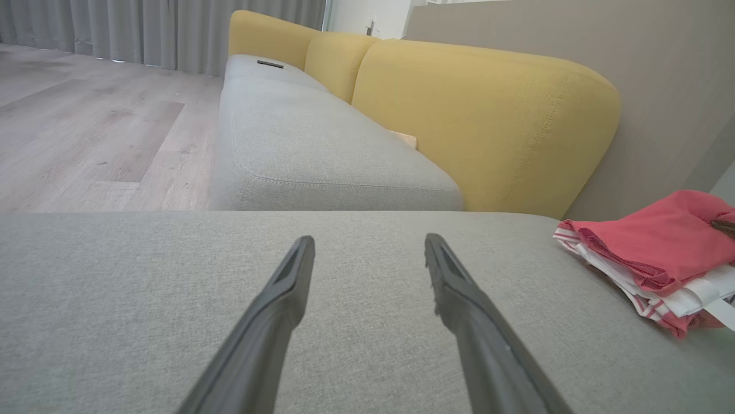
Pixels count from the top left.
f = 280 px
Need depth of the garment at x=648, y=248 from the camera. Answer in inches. 13.0 in
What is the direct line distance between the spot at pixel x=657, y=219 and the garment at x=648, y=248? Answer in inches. 3.3 in
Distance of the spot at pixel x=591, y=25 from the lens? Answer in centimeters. 76.5 cm
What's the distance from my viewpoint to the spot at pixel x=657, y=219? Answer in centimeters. 37.6 cm
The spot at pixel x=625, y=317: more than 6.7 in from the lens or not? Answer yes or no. Yes
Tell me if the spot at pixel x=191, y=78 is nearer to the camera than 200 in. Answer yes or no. Yes
